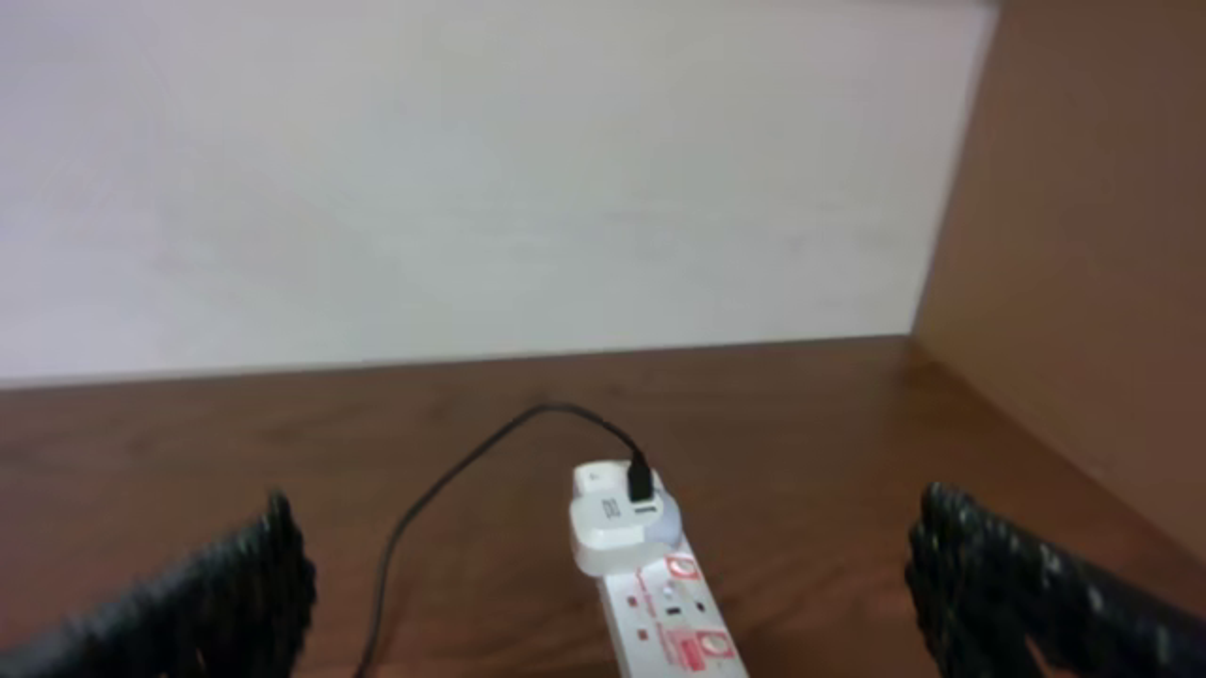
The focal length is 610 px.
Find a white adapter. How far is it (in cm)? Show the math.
Location: (626, 533)
Edge pixels: (571, 518), (679, 518)
Span in pixels = 679 - 571 = 108 px
True span ≈ 6.7 cm
Distance = focal length * true span / span in pixels = 610 * 6.7 / 108 = 37.8 cm
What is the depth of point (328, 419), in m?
0.536
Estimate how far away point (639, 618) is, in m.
0.349
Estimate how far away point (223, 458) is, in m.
0.487
